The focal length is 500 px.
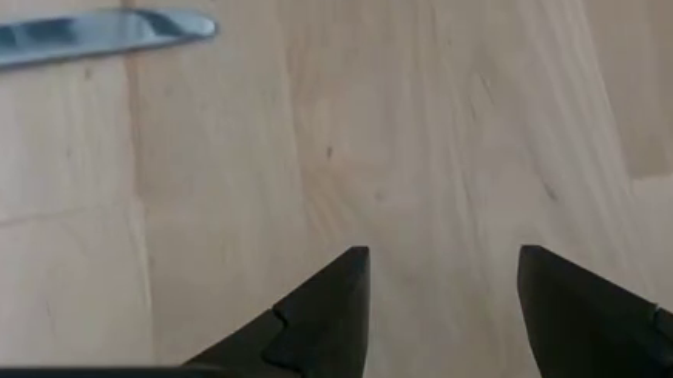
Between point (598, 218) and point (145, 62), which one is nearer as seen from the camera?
point (598, 218)

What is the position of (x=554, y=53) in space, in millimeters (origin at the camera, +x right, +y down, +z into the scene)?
(66, -41, 143)

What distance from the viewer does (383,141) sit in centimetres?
14.6

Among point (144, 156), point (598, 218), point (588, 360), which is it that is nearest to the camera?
point (588, 360)

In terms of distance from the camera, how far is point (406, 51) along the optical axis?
150mm

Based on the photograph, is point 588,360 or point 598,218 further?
point 598,218

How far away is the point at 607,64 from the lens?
0.458 feet

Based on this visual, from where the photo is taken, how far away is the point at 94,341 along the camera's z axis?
0.147 metres

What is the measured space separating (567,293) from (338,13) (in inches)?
4.40

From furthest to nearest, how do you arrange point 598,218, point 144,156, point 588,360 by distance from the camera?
point 144,156 → point 598,218 → point 588,360

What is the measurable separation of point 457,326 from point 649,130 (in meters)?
0.079

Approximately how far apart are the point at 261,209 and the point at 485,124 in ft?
0.227

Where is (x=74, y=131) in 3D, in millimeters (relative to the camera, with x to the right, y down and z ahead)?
(-78, -17, 160)

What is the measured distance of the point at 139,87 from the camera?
0.526 feet

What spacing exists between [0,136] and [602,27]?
0.609 ft

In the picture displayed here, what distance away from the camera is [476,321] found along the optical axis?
132 mm

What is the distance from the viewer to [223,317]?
0.143 m

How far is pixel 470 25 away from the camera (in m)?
0.148

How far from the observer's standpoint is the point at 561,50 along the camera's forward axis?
143 mm

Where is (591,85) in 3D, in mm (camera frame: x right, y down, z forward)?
(75, -31, 139)

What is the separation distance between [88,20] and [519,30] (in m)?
0.134

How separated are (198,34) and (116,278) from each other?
0.076 metres

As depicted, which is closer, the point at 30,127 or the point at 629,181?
the point at 629,181
